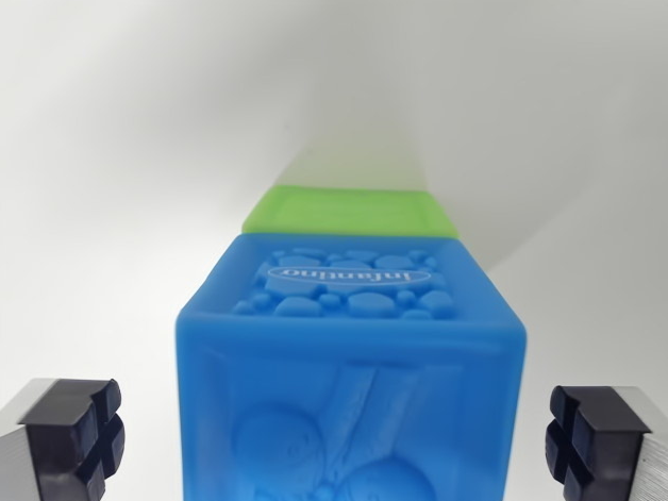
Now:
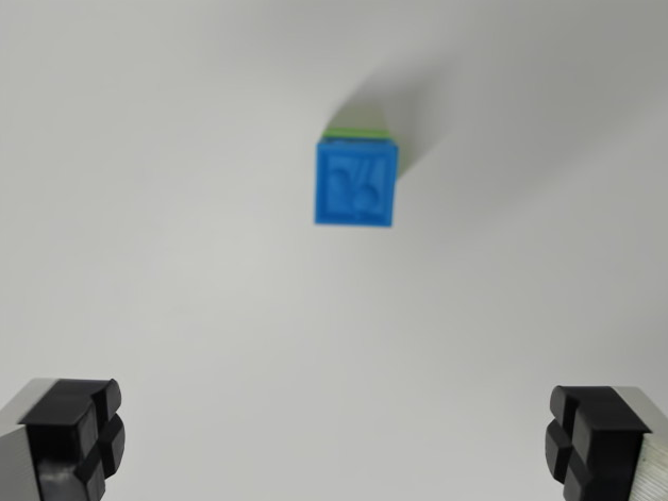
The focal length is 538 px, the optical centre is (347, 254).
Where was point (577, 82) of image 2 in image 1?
out of view
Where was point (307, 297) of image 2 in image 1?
out of view
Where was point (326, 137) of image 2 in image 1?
[257, 236]
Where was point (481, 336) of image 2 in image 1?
out of view
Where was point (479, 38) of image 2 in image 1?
out of view
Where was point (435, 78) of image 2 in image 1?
[558, 57]
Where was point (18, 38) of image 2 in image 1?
out of view
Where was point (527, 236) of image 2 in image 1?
out of view
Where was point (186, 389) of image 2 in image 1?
out of view
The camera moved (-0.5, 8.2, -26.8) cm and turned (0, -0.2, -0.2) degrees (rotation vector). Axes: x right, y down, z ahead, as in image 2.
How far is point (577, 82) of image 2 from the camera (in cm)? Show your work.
In image 1: out of view, so can't triangulate
Estimated depth ≈ 43.3 cm
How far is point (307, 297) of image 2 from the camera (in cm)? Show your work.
In image 1: out of view, so can't triangulate
Estimated depth ≈ 49.3 cm
